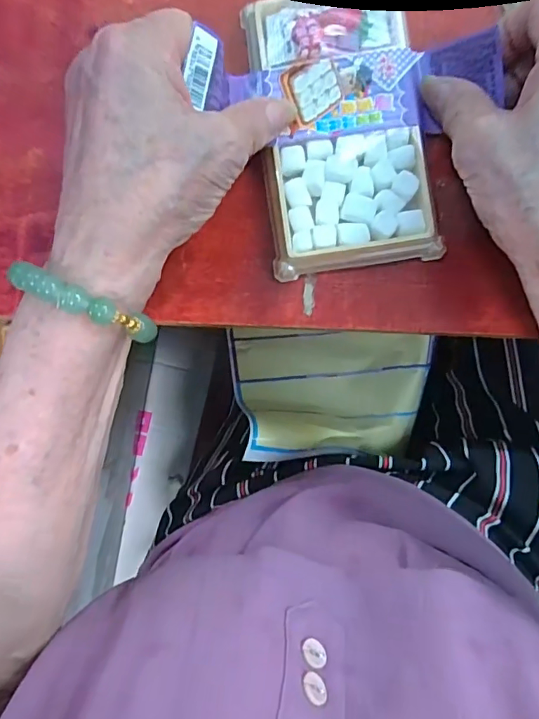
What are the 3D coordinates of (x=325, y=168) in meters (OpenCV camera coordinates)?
(0.026, -0.090, 0.231)

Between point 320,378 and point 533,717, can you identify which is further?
point 320,378

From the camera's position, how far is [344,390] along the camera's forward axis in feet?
1.285

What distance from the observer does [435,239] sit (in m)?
0.229

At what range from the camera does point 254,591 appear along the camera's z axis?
228 mm

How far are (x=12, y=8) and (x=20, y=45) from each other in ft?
0.065

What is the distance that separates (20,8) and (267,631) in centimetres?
33.3

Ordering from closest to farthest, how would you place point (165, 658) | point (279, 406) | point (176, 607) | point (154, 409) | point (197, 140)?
1. point (197, 140)
2. point (165, 658)
3. point (176, 607)
4. point (279, 406)
5. point (154, 409)

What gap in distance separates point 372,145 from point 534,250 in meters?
0.094

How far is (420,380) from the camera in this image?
0.413 m

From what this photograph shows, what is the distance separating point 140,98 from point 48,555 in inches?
6.99

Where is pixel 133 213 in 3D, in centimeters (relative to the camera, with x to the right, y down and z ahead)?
(-4.7, -5.0, 16.7)

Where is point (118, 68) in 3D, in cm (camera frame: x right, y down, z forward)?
(-5.3, -10.2, 17.1)

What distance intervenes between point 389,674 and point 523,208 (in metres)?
0.195

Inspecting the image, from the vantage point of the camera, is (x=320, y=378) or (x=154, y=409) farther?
(x=154, y=409)

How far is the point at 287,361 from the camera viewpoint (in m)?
0.403

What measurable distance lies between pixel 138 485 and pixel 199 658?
45.4cm

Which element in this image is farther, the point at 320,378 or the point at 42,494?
the point at 320,378

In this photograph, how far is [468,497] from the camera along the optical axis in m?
0.354

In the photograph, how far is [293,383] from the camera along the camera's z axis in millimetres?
395

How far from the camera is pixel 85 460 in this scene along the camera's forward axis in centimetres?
20.4

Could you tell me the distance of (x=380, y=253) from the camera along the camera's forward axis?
23.2cm

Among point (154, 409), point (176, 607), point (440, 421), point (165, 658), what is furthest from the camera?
point (154, 409)
